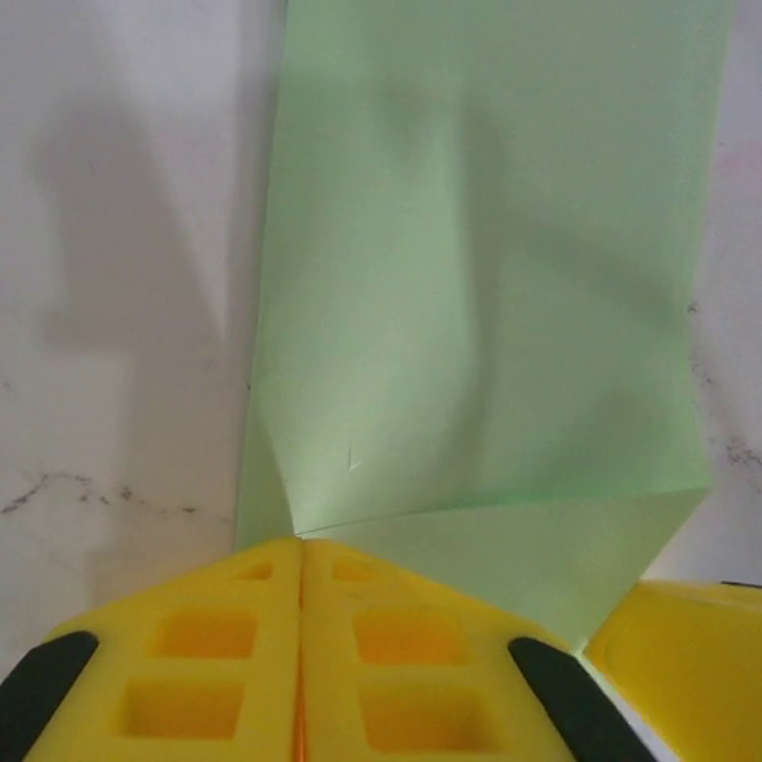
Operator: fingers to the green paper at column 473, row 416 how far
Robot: 0.039 meters.
